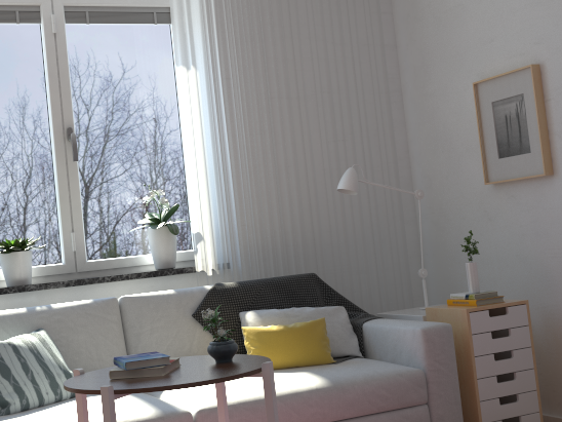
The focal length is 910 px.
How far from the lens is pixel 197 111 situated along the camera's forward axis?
15.3ft

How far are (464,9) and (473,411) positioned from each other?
6.74 ft

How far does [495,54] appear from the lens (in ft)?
15.1

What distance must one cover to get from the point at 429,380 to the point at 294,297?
859 millimetres

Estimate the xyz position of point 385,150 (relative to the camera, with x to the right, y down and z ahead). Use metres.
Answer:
(0.58, -0.34, 5.14)

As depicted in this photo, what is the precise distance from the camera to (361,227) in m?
5.03

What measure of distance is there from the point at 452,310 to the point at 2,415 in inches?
78.0

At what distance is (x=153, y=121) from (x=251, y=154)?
0.58m

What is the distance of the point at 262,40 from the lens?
15.9 ft

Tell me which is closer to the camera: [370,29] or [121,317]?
[121,317]

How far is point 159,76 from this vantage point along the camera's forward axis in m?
4.92

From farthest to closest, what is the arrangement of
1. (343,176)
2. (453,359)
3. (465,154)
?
(465,154)
(343,176)
(453,359)

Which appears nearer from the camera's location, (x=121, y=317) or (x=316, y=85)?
(x=121, y=317)

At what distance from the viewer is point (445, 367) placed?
3.92 m

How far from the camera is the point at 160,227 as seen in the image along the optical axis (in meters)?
4.56

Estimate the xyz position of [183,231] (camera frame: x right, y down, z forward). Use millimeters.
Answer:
(-533, 111, 4923)

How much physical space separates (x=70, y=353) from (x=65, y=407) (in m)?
0.46

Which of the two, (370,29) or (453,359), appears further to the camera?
(370,29)

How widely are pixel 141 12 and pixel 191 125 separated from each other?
75cm

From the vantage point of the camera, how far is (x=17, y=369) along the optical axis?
3564 millimetres

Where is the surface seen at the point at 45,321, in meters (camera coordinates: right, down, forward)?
(-1.03, 0.49, 3.95)

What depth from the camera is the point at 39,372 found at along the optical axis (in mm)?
3620

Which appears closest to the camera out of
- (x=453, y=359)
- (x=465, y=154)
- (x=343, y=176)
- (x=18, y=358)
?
(x=18, y=358)
